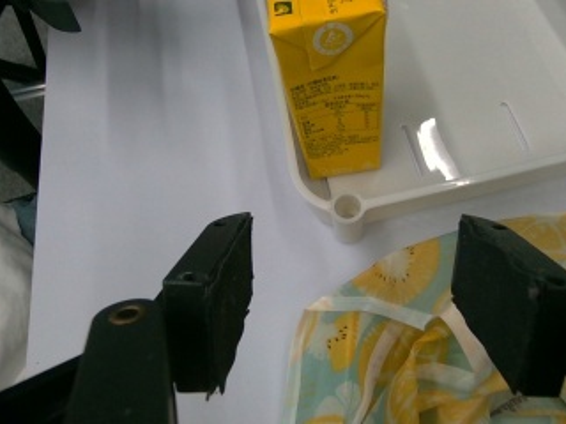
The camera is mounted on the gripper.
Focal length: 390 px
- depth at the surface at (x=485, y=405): 5.5 inches
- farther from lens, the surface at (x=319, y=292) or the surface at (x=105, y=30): The surface at (x=105, y=30)
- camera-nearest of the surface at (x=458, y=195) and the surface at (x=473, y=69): The surface at (x=458, y=195)
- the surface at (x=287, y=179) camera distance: 9.3 inches
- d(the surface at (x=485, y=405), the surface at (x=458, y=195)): 3.8 inches
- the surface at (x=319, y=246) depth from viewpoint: 8.5 inches
